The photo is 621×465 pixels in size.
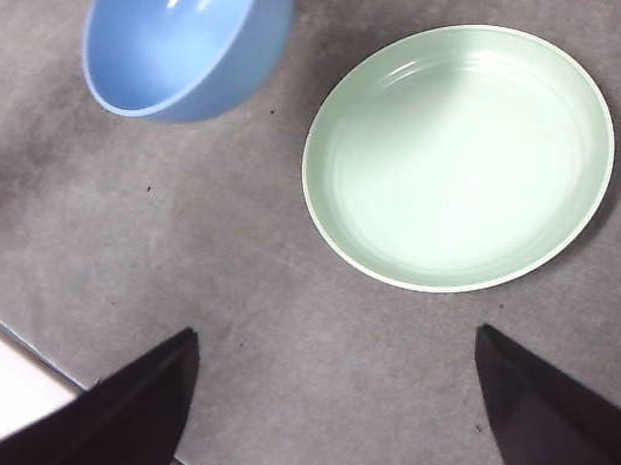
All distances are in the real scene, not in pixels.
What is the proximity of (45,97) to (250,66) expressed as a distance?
0.359m

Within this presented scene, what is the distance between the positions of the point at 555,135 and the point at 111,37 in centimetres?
29.0

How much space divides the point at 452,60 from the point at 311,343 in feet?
0.755

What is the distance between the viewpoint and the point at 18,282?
0.462 metres

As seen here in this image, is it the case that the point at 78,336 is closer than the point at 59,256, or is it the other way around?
the point at 78,336

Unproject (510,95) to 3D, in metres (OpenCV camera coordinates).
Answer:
(0.140, -0.097, 0.367)

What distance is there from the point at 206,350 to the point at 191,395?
0.265 m

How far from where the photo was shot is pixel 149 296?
1.348 ft

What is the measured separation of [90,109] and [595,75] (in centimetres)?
43.5

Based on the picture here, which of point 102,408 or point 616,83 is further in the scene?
point 616,83

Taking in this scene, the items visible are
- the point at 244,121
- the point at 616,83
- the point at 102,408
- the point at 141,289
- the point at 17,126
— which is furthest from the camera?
the point at 17,126

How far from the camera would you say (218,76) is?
0.269 meters

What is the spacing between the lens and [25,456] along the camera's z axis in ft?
0.250

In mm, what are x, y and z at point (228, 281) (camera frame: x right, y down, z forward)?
(-60, 35, 393)

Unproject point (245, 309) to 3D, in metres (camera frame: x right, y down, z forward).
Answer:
(-0.045, 0.054, 0.379)

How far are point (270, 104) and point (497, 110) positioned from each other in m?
0.182

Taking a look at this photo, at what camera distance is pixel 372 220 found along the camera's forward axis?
0.368 metres

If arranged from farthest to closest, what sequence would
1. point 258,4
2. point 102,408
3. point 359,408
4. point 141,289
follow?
point 141,289, point 359,408, point 258,4, point 102,408

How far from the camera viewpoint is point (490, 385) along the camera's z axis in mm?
111

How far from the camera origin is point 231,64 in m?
0.270

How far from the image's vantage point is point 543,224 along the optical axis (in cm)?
32.5

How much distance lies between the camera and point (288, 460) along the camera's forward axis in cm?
33.0
